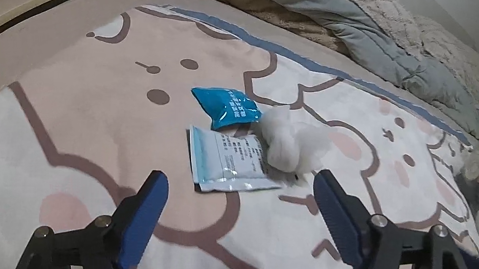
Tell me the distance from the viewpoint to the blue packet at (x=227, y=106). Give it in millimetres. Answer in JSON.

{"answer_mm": 244}

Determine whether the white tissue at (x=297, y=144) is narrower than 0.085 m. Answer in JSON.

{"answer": true}

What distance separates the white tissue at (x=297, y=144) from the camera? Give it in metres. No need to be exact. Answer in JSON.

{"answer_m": 0.20}

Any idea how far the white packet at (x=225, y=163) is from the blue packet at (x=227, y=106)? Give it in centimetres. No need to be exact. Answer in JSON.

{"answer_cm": 7}

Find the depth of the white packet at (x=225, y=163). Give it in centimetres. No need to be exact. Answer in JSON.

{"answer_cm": 20}

